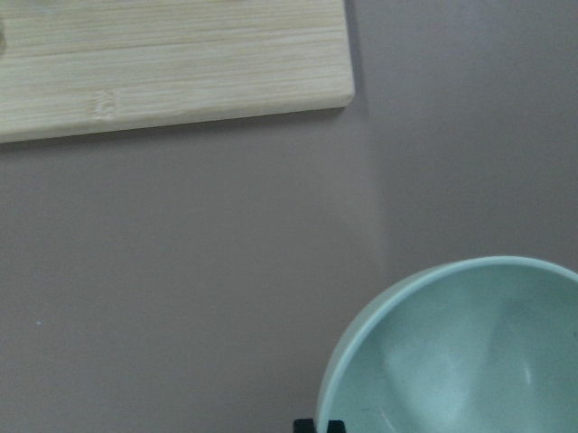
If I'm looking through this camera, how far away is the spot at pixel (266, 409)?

25.1 centimeters.

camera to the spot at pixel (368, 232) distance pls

26.3 centimeters.

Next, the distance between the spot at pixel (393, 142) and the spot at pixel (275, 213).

8.8 centimeters.

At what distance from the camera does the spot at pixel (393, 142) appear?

26.7 centimeters.

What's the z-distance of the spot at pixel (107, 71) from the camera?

23.4 centimeters.

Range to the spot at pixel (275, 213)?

25.7 centimeters.

